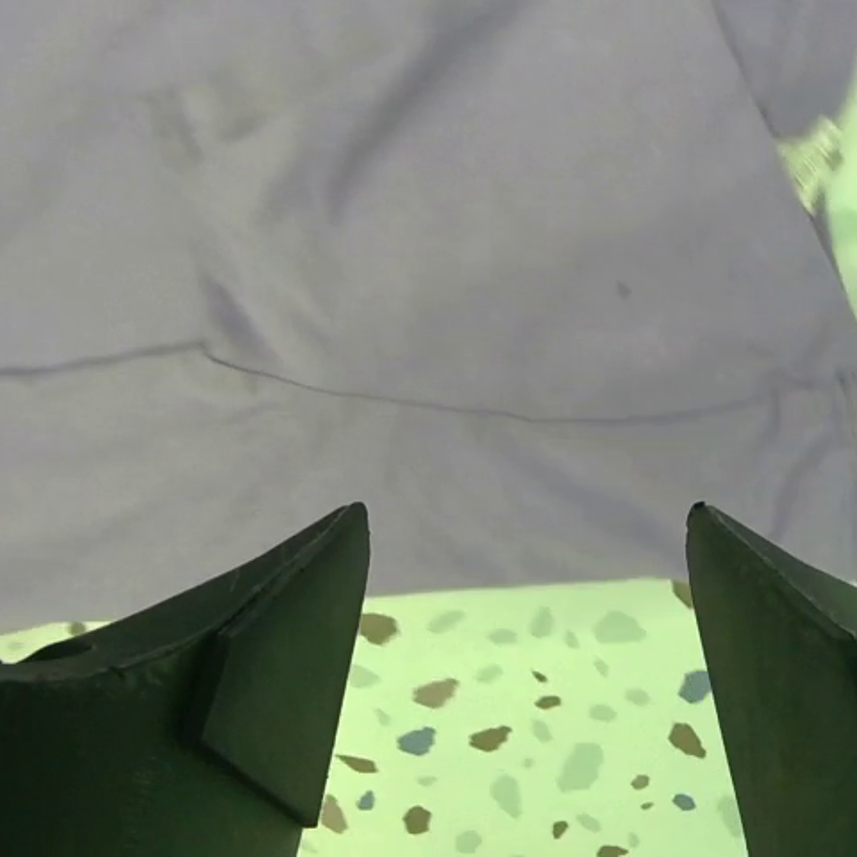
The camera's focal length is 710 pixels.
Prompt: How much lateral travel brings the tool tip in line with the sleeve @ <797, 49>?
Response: right: 85mm

